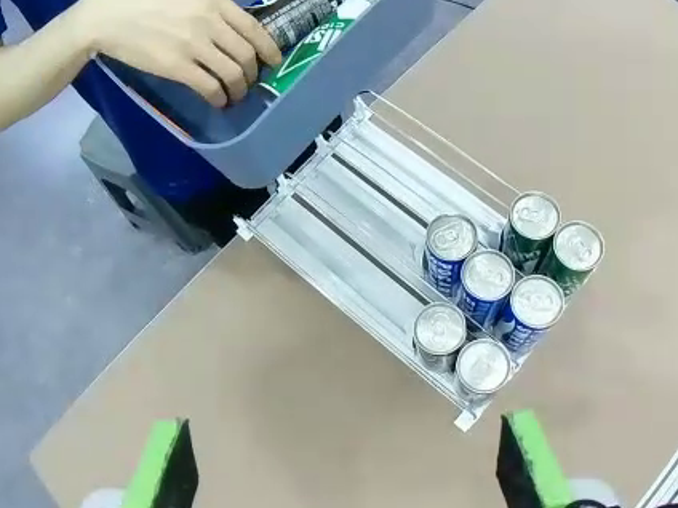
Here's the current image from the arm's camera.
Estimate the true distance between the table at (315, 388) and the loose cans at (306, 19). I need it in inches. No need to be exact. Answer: roughly 16 in
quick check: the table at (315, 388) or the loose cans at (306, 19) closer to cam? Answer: the loose cans
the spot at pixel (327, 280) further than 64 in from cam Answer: no
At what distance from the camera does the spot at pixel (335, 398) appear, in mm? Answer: roughly 657 mm
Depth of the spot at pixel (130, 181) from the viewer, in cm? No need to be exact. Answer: roughly 141 cm
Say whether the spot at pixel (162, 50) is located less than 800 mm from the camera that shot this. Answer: yes
